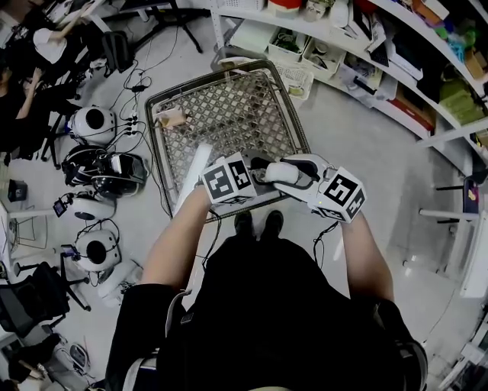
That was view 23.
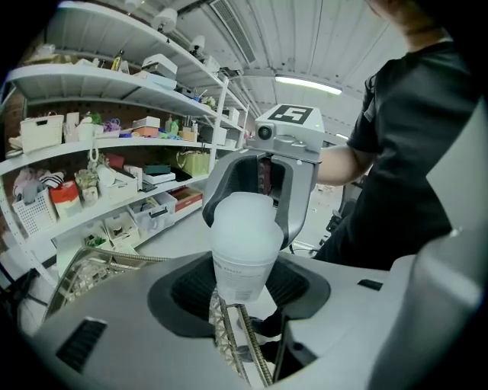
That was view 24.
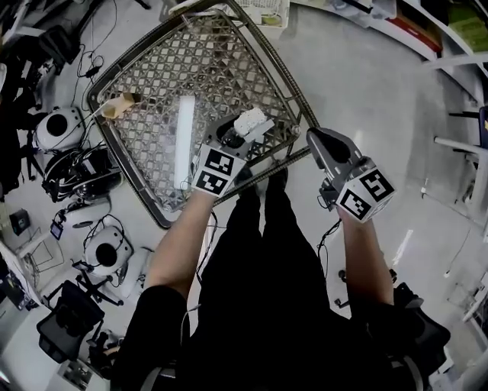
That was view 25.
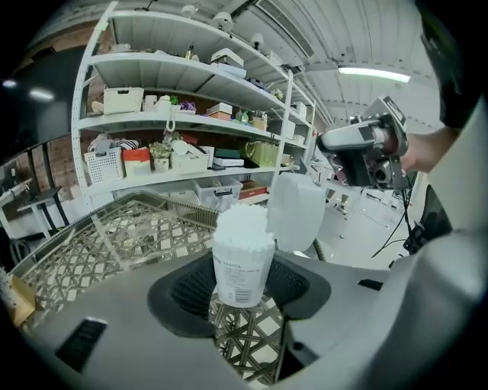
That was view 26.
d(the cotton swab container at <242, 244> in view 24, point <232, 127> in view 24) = 238 cm
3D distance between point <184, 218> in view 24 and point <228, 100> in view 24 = 199 cm
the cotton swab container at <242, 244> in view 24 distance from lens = 7 cm
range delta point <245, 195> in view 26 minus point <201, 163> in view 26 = 65 cm
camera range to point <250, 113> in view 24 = 386 cm
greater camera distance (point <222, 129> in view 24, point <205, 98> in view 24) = Point <222, 129> in view 24
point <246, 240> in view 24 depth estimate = 7 cm
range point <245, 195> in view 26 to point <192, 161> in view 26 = 85 cm
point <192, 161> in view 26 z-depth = 76 cm
